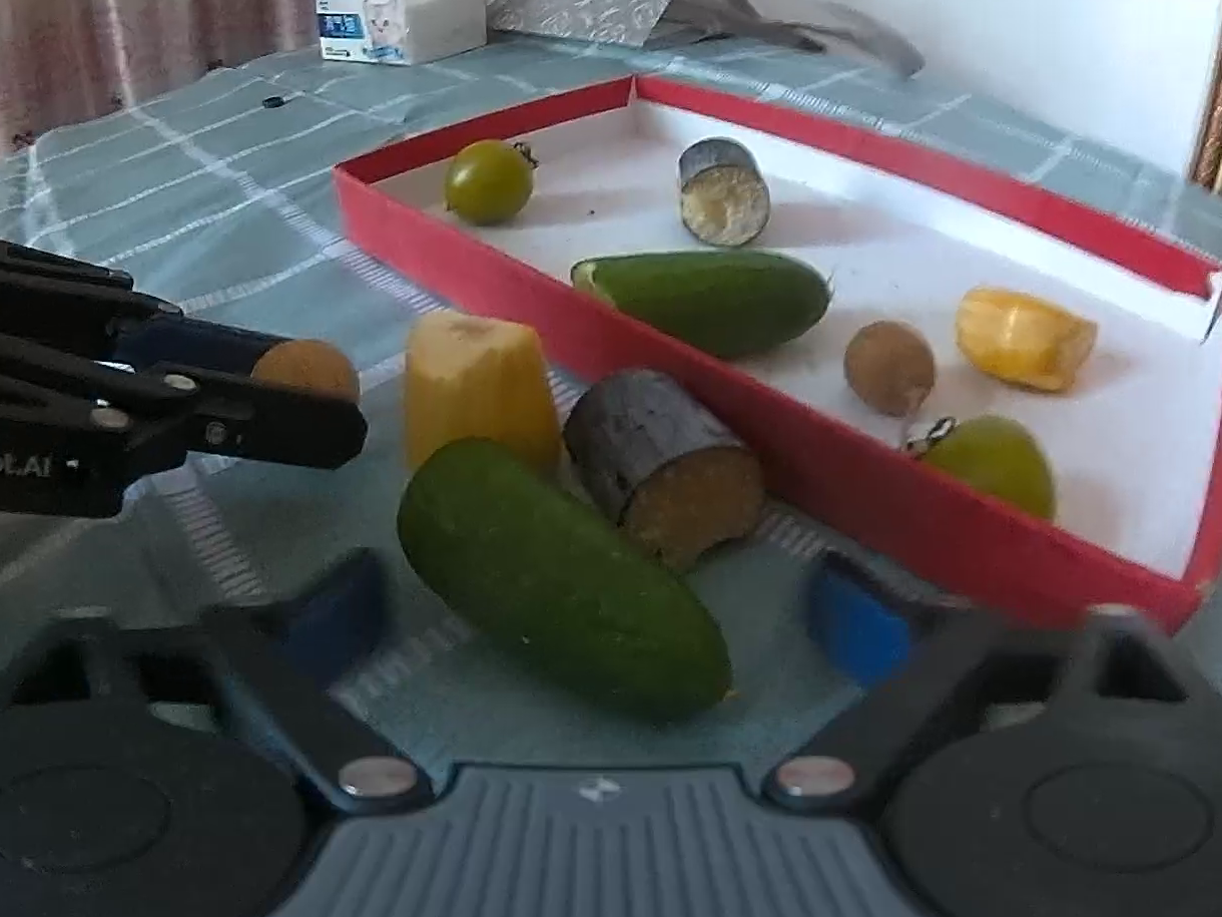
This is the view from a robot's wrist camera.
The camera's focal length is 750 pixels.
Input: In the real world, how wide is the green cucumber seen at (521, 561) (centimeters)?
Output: 3.1 centimetres
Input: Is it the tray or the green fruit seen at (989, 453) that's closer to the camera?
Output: the green fruit
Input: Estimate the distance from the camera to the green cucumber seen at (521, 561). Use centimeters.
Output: 13.4 centimetres
